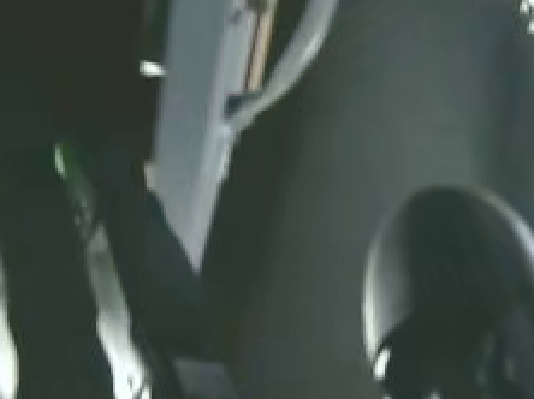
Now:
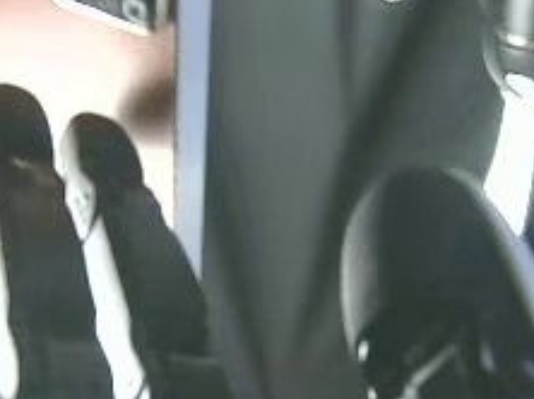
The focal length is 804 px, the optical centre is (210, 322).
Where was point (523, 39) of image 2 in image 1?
out of view
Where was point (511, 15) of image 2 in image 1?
out of view
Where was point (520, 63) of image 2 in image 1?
out of view
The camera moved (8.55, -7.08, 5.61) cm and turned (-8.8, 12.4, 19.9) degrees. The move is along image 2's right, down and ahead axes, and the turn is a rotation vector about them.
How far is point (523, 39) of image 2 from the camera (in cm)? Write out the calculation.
Match in image 1: out of view, so can't triangulate
Depth ~ 45.5 cm
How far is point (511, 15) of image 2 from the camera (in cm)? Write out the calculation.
Match in image 1: out of view, so can't triangulate
Depth ~ 44.7 cm
